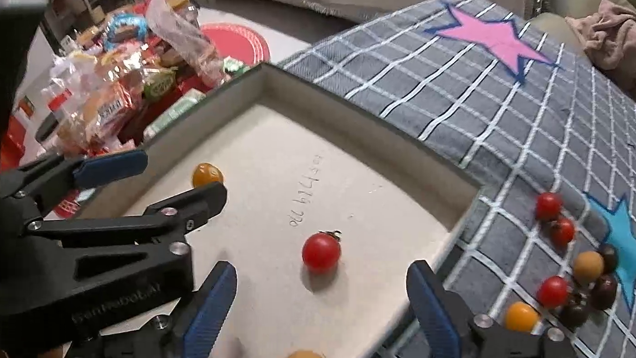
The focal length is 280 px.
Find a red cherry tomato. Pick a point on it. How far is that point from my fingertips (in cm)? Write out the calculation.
Where the fingertips would meet: pixel (322, 270), depth ≈ 12.9 cm
Red cherry tomato: pixel (321, 251), depth ≈ 15.0 cm
Forward = object depth − fingertip depth = 15.0 − 12.9 = 2.1 cm
Right of the fingertips ≈ -0.1 cm
Down from the fingertips ≈ -0.5 cm
Distance = √(forward² + right² + down²) = √(2.1² + (-0.1)² + (-0.5)²) = 2.2 cm
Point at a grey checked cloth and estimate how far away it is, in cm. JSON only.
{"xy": [540, 134], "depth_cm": 20.9}
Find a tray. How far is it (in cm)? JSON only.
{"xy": [305, 163], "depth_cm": 20.4}
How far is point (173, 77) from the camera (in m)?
0.48
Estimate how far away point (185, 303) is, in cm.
7.9
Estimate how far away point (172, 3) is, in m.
0.53
